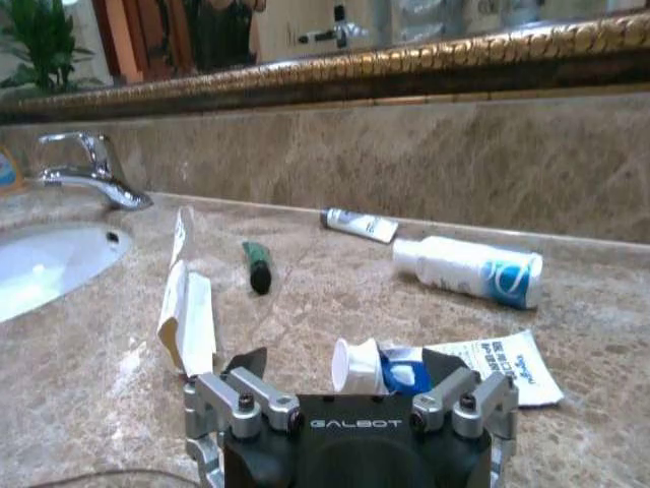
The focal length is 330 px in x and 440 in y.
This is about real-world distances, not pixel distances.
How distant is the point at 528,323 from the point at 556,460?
0.109m

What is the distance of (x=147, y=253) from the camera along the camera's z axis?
48.0 centimetres

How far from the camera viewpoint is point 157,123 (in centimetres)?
66.6

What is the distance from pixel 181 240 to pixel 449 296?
0.910 feet

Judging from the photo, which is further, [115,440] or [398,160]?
[398,160]

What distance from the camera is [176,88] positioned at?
1.979 ft

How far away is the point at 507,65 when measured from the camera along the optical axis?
371 millimetres

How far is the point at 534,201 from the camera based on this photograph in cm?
39.6

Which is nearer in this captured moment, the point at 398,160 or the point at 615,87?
the point at 615,87

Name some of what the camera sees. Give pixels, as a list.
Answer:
- flat printed sachet (508, 365)

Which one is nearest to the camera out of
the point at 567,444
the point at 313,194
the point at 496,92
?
the point at 567,444

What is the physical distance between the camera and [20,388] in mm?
280

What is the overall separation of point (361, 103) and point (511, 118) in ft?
0.623

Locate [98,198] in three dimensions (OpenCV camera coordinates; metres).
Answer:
(-0.518, -0.086, 0.738)

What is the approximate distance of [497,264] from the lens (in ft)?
0.960

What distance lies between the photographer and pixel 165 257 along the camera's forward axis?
464 mm

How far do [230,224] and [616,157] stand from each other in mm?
504

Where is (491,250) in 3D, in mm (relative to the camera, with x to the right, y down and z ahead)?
(149, 0, 304)
